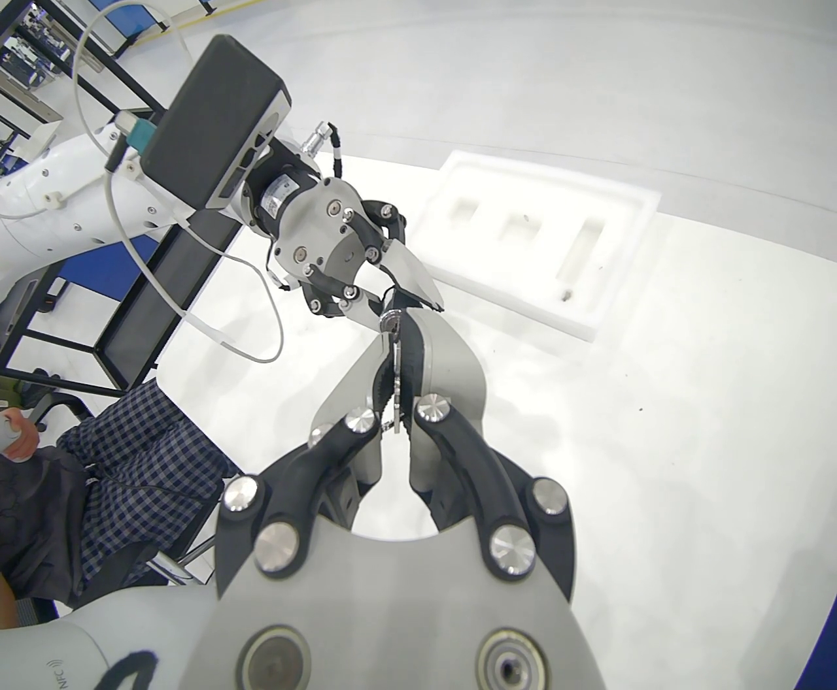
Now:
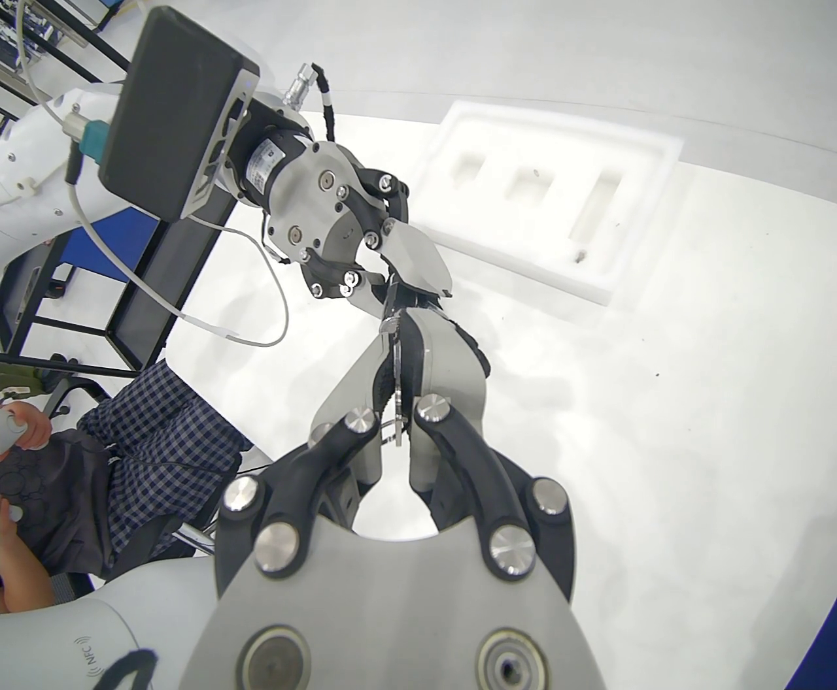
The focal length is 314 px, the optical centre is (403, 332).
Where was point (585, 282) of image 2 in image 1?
[571, 319]
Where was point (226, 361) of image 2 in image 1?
[217, 383]
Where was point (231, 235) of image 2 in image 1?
[231, 262]
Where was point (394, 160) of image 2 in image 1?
[395, 199]
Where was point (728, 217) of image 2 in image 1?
[702, 263]
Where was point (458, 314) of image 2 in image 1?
hidden
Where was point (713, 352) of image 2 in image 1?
[692, 388]
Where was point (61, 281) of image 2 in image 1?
[53, 296]
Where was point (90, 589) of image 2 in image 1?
[55, 616]
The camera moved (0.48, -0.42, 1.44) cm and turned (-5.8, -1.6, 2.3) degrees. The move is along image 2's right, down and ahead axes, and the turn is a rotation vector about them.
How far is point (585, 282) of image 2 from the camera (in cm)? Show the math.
In image 1: (571, 319)
Lens distortion: small
With the camera's turn undone = (571, 319) rotated by (5.8, 1.6, -2.3) degrees = (583, 279)
Disparity in y = 279 - 282 = -3 px, too small to triangulate
Depth by eye: about 32.9 cm
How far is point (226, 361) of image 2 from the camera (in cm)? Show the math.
In image 1: (217, 383)
Lens distortion: small
With the camera's turn undone = (217, 383) rotated by (5.8, 1.6, -2.3) degrees = (232, 357)
Disparity in x = 232 - 226 = 6 px, too small to triangulate
Depth by eye: about 56.2 cm
